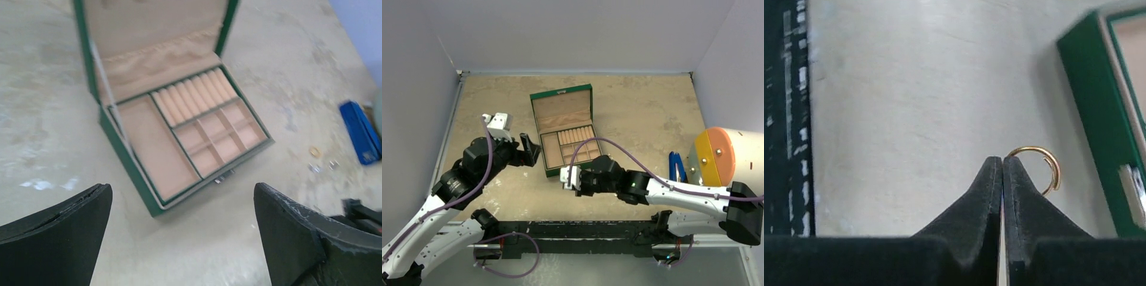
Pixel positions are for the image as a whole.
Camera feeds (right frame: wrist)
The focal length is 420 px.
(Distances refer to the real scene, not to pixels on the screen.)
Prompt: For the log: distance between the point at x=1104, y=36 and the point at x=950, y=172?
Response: 12.9 centimetres.

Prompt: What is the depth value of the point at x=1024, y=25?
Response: 28.9 centimetres.

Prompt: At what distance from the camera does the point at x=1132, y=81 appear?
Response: 24.5 centimetres.

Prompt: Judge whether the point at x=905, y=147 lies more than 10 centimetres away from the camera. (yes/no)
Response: Yes.

